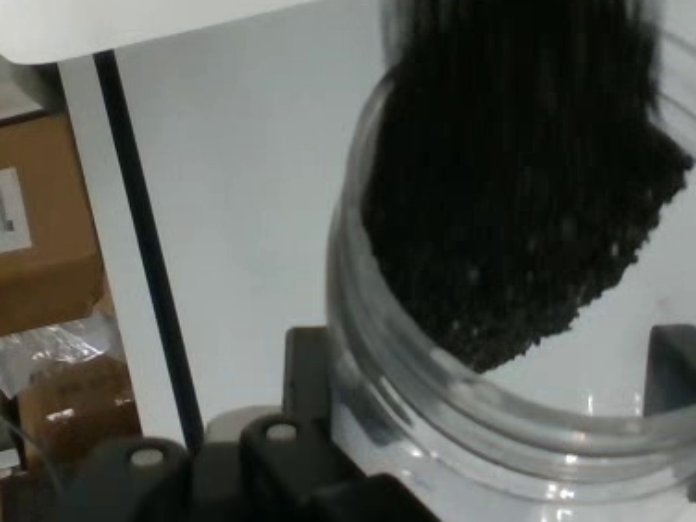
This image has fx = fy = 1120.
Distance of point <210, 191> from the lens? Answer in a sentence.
I'd estimate 113.5 cm.
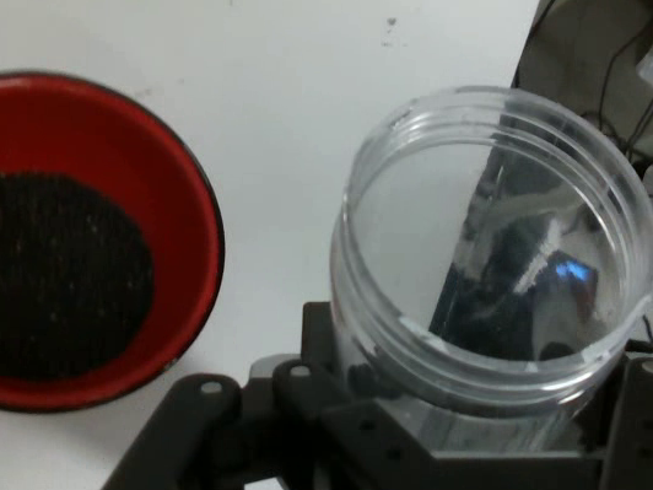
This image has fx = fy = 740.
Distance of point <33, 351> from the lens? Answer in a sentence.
I'd estimate 33.9 cm.
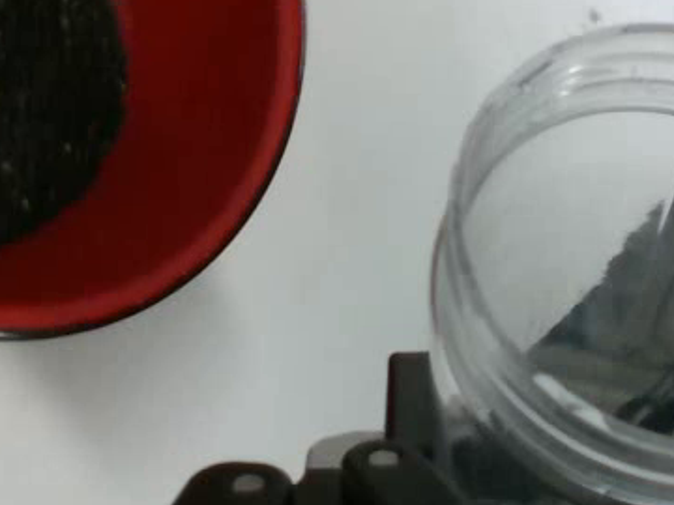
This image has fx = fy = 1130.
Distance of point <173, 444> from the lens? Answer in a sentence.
I'd estimate 36.6 cm.
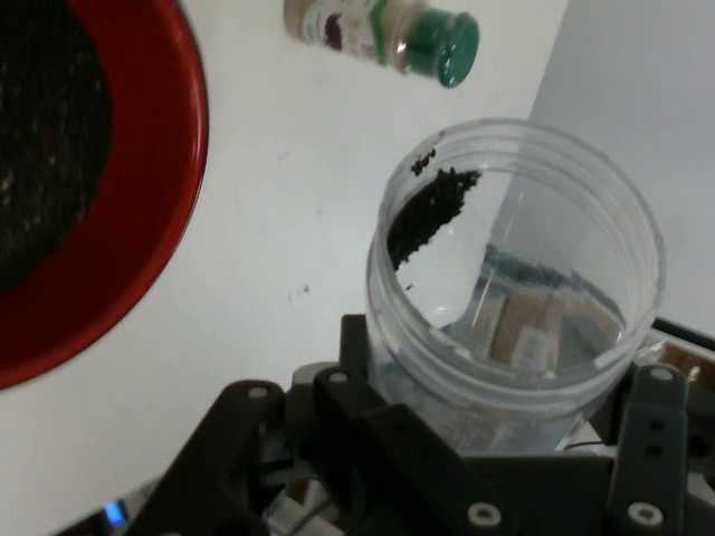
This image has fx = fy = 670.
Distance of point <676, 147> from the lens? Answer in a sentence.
I'd estimate 100.4 cm.
